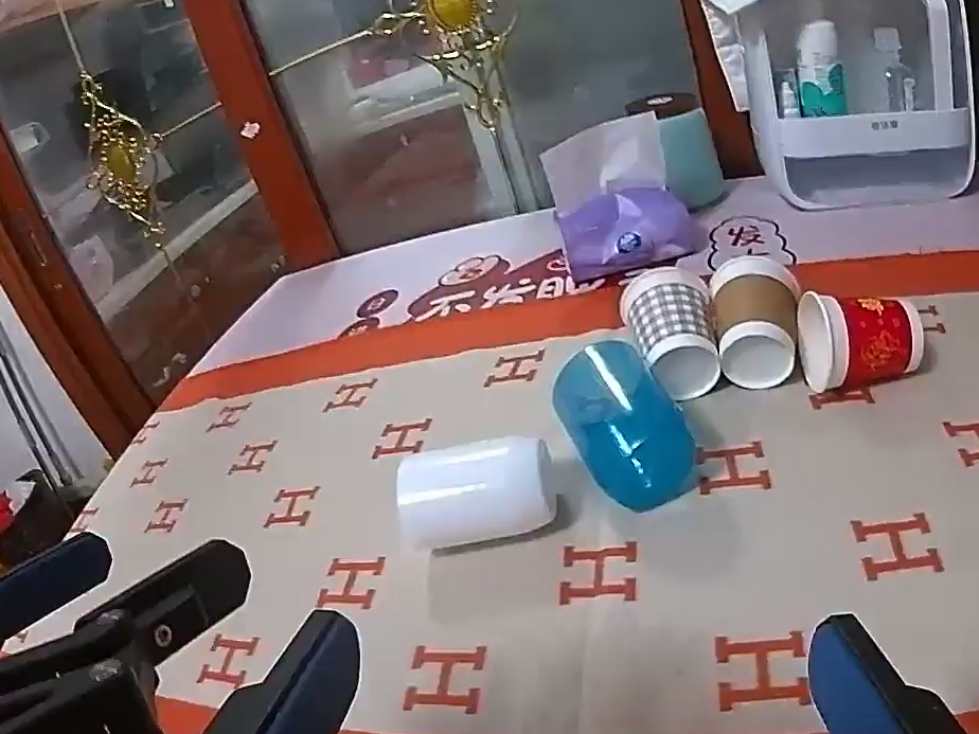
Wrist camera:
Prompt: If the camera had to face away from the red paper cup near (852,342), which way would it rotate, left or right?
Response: left

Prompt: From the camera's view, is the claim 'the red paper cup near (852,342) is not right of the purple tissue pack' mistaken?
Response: yes

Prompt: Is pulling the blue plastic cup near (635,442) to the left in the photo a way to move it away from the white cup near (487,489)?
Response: no

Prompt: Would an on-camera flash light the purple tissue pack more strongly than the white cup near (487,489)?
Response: no

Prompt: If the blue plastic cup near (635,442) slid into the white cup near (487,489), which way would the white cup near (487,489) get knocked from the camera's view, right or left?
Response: left

